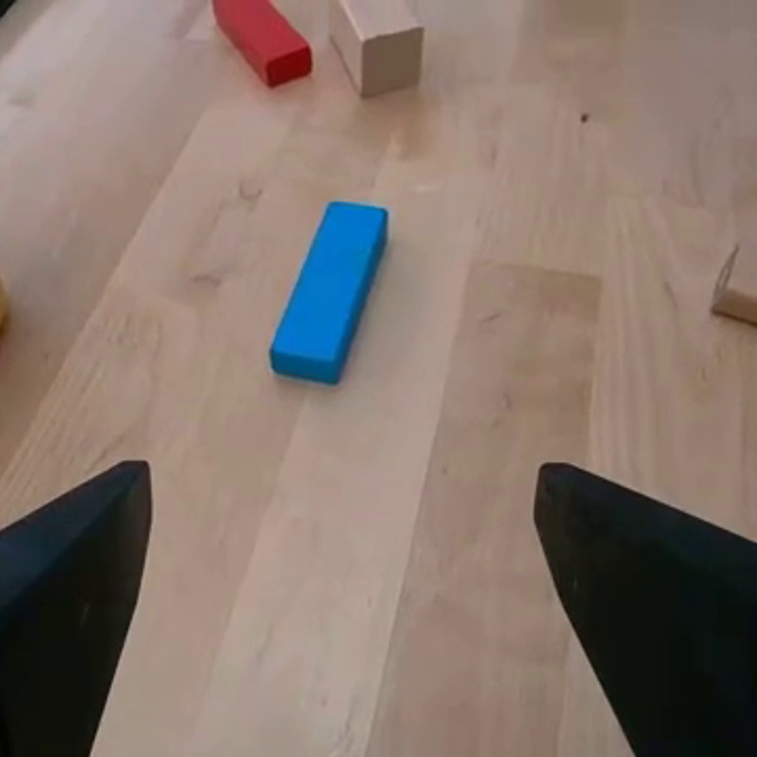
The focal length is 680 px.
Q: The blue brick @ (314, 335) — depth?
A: 0.24 metres
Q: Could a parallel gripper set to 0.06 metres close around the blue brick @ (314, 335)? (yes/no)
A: yes
